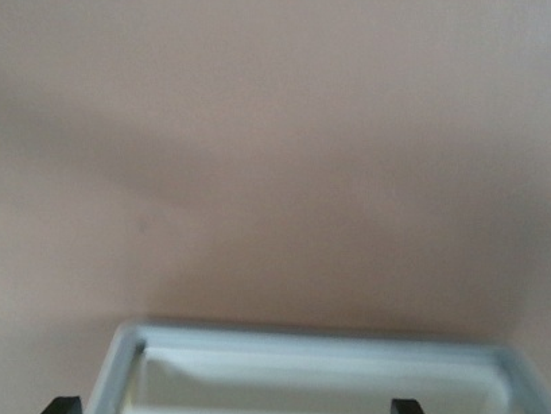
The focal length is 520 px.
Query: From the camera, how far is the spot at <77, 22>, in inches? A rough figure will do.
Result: 11
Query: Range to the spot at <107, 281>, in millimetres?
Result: 355
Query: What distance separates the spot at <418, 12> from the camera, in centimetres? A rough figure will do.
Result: 29
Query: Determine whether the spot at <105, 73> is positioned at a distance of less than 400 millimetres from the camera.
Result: Yes
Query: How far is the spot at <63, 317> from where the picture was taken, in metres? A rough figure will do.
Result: 0.37
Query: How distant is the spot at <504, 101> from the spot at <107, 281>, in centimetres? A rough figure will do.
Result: 28
